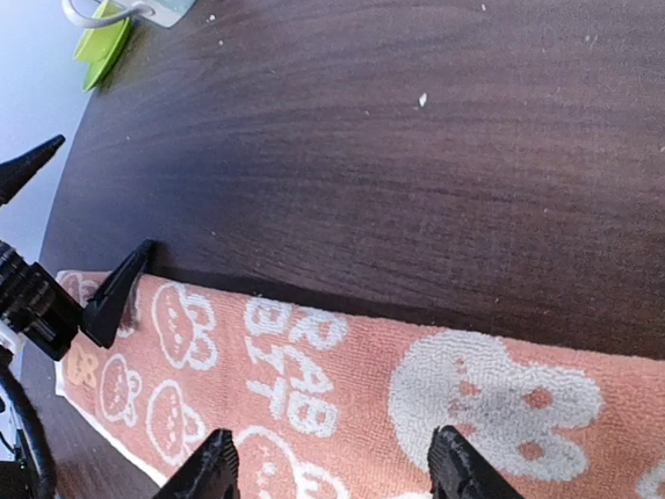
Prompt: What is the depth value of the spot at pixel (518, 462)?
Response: About 9.7 centimetres

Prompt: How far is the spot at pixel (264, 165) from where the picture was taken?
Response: About 20.0 centimetres

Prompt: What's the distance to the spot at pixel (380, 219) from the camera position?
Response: About 15.1 centimetres

